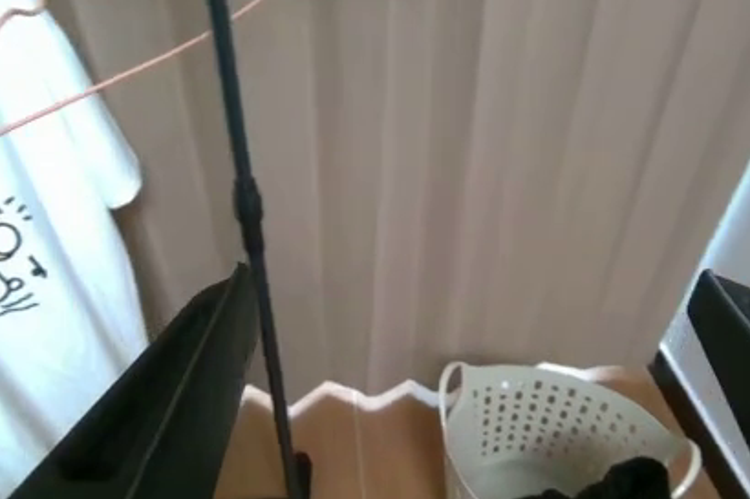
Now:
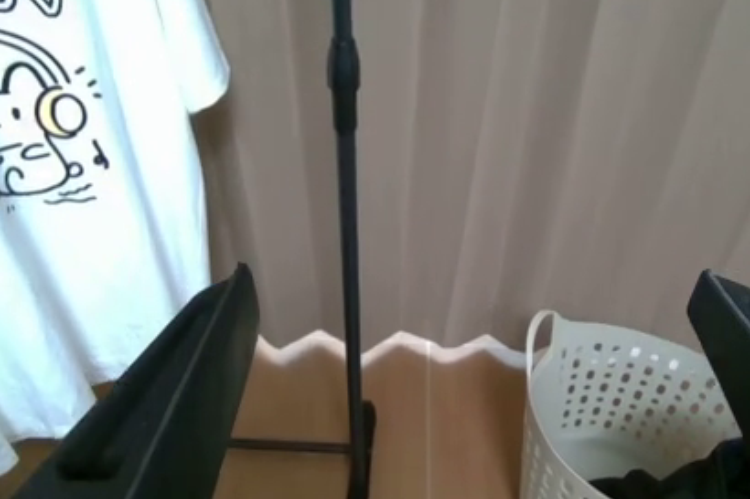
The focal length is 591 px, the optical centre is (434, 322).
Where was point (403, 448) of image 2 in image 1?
[341, 495]
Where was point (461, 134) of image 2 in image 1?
[365, 211]
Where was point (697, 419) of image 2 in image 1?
[597, 437]
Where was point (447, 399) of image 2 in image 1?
[377, 444]
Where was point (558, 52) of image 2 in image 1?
[442, 139]
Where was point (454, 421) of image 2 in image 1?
[385, 464]
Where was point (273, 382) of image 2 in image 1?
hidden
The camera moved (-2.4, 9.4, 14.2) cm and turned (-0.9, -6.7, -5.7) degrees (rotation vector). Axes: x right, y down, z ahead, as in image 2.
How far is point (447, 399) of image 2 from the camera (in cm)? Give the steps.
Same point in image 1: (377, 444)
Lens distortion: small
Without the rotation = (377, 444) rotated by (0.9, 6.7, 5.7) degrees = (435, 431)
Disparity in y = 431 - 399 = 32 px
Pixels from centre = 431 - 322 = 109 px
Depth = (focal length · move down - pixels from centre · move ahead) / disparity = (591 · 9.4 - 109 · 14.2) / 32 = (5555.4 - 1547.8) / 32 = 4007.6 / 32 = 125.2 cm
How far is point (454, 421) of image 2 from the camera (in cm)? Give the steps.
Same point in image 1: (385, 464)
Lens distortion: small
Without the rotation = (385, 464) rotated by (0.9, 6.7, 5.7) degrees = (441, 452)
Disparity in y = 452 - 421 = 31 px
Pixels from centre = 452 - 322 = 130 px
Depth = (focal length · move down - pixels from centre · move ahead) / disparity = (591 · 9.4 - 130 · 14.2) / 31 = (5555.4 - 1846) / 31 = 3709.4 / 31 = 119.7 cm
